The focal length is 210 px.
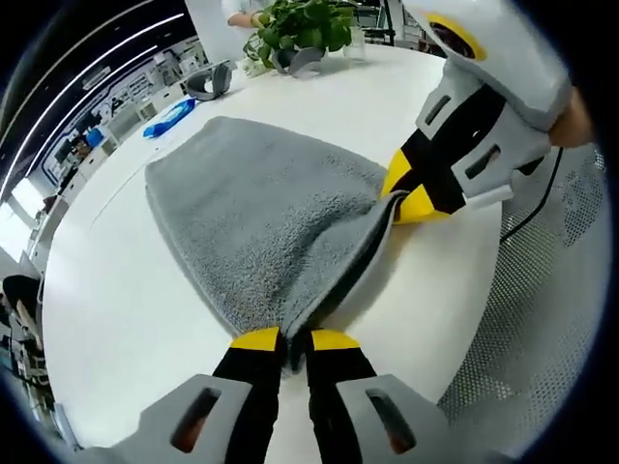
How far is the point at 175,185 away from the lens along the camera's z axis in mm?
215

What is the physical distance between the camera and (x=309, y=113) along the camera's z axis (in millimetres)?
278

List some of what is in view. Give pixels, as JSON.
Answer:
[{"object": "round white table", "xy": [116, 319]}]

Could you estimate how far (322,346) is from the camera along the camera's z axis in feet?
0.266

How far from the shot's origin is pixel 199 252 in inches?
6.03

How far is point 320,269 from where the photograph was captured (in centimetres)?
13.1

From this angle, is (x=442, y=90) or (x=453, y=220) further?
(x=453, y=220)

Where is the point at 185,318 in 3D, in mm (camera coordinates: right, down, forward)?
(-94, 67, 136)

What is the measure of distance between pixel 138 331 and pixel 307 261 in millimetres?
177

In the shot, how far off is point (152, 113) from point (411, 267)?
9.352 feet

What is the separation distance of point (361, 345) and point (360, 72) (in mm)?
611

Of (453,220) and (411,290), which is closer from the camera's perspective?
(411,290)

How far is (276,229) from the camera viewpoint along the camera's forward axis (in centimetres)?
15.0

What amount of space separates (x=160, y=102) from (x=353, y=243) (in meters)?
2.786

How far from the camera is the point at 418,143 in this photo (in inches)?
4.54

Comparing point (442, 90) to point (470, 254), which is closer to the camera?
point (442, 90)

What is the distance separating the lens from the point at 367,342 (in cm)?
11.0

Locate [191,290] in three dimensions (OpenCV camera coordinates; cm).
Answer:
(-9.2, 4.6, 14.8)
